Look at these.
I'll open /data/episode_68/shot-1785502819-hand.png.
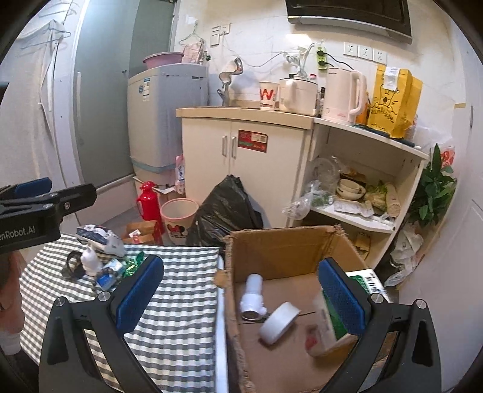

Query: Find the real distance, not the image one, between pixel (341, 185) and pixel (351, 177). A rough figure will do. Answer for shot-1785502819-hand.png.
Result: around 0.12 m
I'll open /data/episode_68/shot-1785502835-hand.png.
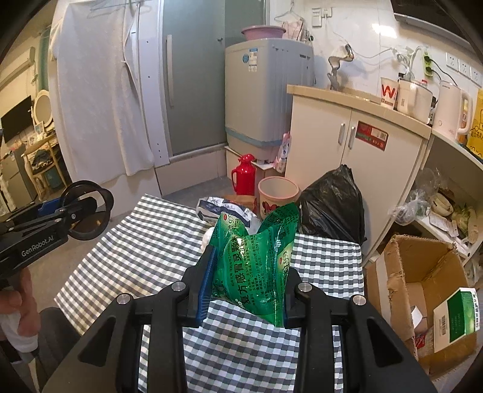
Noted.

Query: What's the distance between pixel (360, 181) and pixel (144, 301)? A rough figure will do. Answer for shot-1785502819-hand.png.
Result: around 1.03 m
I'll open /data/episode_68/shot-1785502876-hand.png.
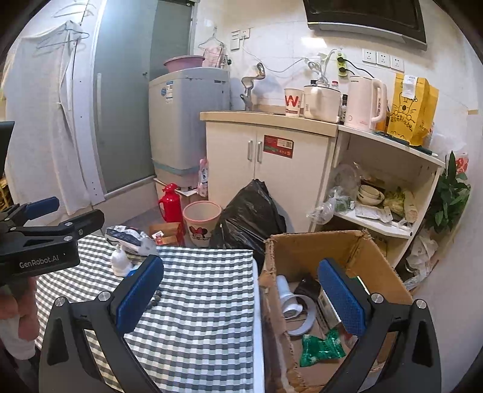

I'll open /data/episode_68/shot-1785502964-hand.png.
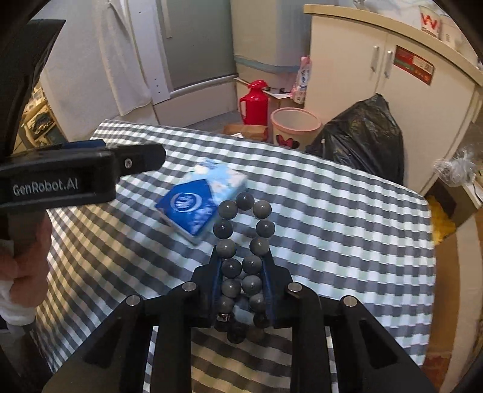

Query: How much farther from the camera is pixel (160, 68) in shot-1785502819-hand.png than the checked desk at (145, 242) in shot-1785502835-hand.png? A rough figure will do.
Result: 0.41 m
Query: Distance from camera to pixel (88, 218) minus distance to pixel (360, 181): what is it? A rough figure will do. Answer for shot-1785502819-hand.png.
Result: around 0.27 m
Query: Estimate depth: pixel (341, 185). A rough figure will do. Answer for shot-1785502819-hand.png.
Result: around 0.81 m
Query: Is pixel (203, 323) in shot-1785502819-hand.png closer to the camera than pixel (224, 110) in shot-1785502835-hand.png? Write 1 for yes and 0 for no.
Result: 1
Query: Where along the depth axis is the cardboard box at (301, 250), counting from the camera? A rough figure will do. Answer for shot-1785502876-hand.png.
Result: around 0.35 m
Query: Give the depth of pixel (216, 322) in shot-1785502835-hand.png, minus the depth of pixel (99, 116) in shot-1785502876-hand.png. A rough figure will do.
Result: -0.66 m
